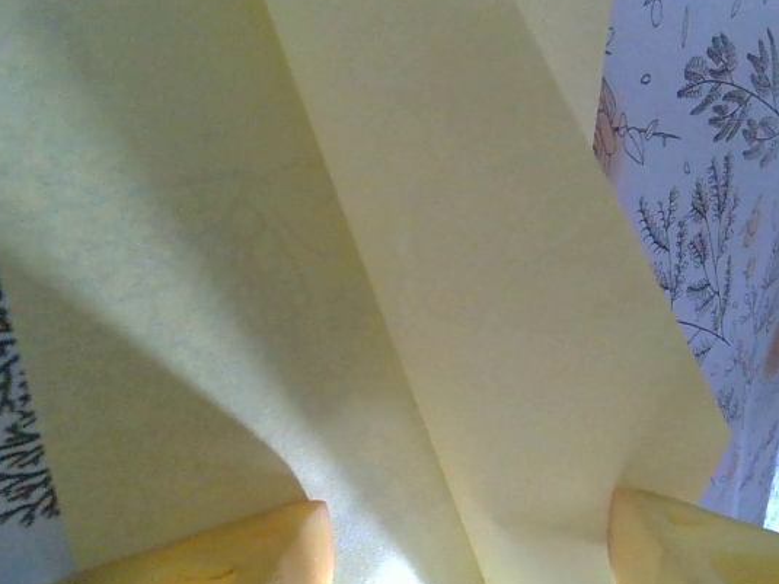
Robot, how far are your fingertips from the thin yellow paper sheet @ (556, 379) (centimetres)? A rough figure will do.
3 centimetres
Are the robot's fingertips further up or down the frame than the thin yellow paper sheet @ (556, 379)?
down
